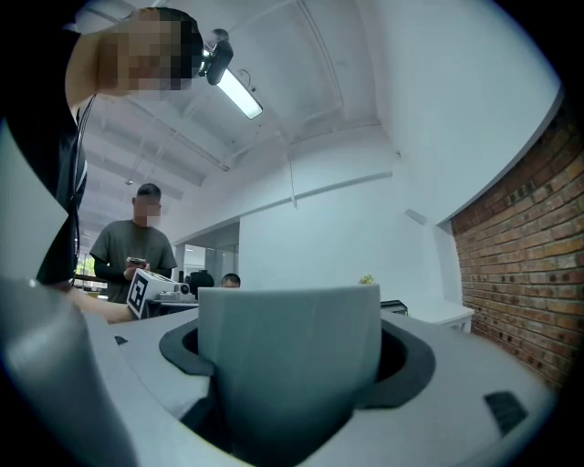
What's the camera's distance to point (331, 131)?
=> 1.73 meters
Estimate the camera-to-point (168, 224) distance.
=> 4.02 meters
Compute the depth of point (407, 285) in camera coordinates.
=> 1.04 meters
